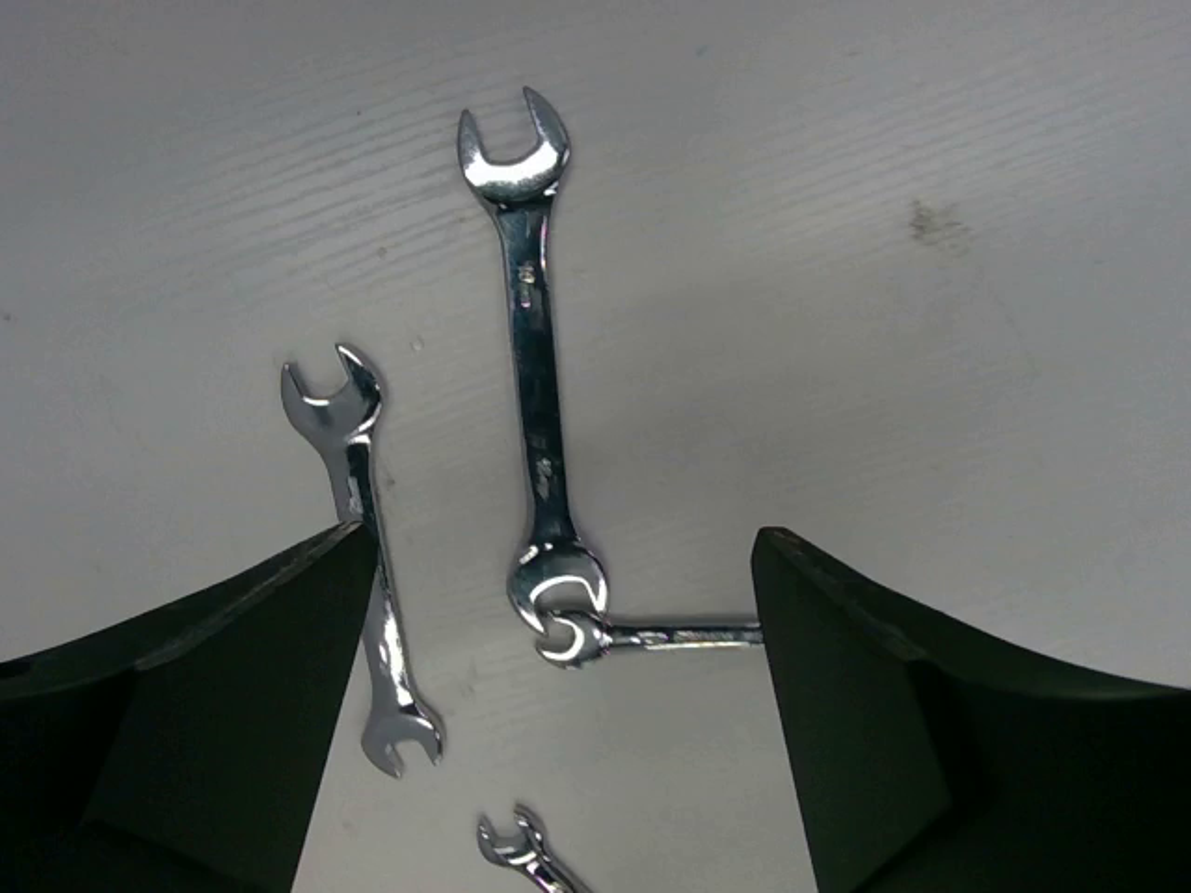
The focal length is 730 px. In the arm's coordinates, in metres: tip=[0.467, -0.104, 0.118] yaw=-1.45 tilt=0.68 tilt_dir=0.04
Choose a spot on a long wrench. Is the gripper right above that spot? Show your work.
Long wrench: pixel (536, 373)
Spot straight below the gripper: (552, 450)
Gap right in the picture ≈ -0.005 m
Gap up in the picture ≈ 0.026 m
Picture right, in the arm's axes = (cos(yaw), sin(yaw)) = (cos(-1.45), sin(-1.45)) = (0.121, -0.993)
Picture up, in the arm's axes = (-sin(yaw), cos(yaw)) = (0.993, 0.121)
Move = gap right × picture right + gap up × picture up = -0.005 × (0.121, -0.993) + 0.026 × (0.993, 0.121) = (0.025, 0.008) m
Target = tip + move = (0.467, -0.104) + (0.025, 0.008) = (0.492, -0.096) m
Length of the move = √(0.025² + 0.008²) = 0.026 m
Lined up (within 0.02 m)? 0.026 ≥ 0.02, so no
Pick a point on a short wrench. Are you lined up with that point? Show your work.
Short wrench: pixel (386, 642)
Spot straight below the gripper: (552, 450)
Gap right in the picture ≈ -0.059 m
Gap up in the picture ≈ -0.070 m
Picture right, in the arm's axes = (cos(yaw), sin(yaw)) = (cos(-1.45), sin(-1.45)) = (0.121, -0.993)
Picture up, in the arm's axes = (-sin(yaw), cos(yaw)) = (0.993, 0.121)
Move = gap right × picture right + gap up × picture up = -0.059 × (0.121, -0.993) + (-0.070) × (0.993, 0.121) = (-0.077, 0.050) m
Target = tip + move = (0.467, -0.104) + (-0.077, 0.050) = (0.390, -0.054) m
Length of the move = √((-0.077)² + 0.050²) = 0.092 m
Lined up (within 0.02 m)? 0.092 ≥ 0.02, so no
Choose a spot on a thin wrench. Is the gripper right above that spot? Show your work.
Thin wrench: pixel (661, 639)
Spot straight below the gripper: (552, 450)
Gap right in the picture ≈ 0.039 m
Gap up in the picture ≈ -0.070 m
Picture right, in the arm's axes = (cos(yaw), sin(yaw)) = (cos(-1.45), sin(-1.45)) = (0.121, -0.993)
Picture up, in the arm's axes = (-sin(yaw), cos(yaw)) = (0.993, 0.121)
Move = gap right × picture right + gap up × picture up = 0.039 × (0.121, -0.993) + (-0.070) × (0.993, 0.121) = (-0.065, -0.047) m
Target = tip + move = (0.467, -0.104) + (-0.065, -0.047) = (0.402, -0.151) m
Length of the move = √((-0.065)² + (-0.047)²) = 0.080 m
Lined up (within 0.02 m)? 0.080 ≥ 0.02, so no
